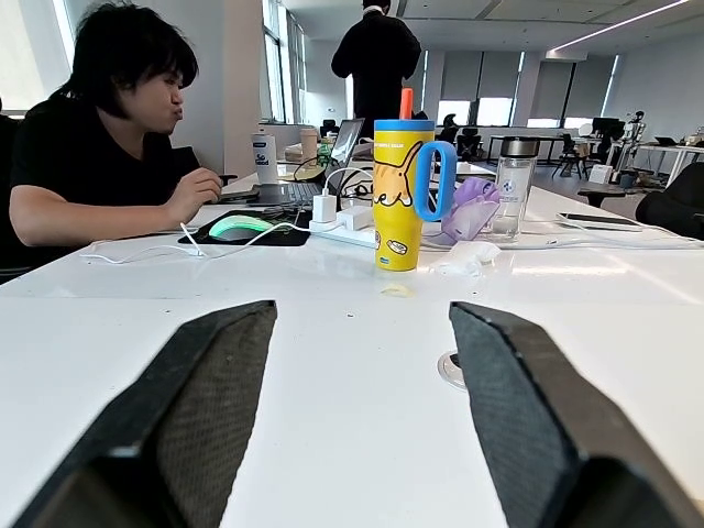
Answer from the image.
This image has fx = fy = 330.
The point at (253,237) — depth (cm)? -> 65.6 centimetres
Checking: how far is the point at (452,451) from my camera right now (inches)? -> 8.8 inches
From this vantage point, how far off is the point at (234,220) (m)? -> 0.669 metres
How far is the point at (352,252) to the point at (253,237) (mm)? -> 209 millimetres
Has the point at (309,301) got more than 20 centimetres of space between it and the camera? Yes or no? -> yes
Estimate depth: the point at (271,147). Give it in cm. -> 131.3 centimetres
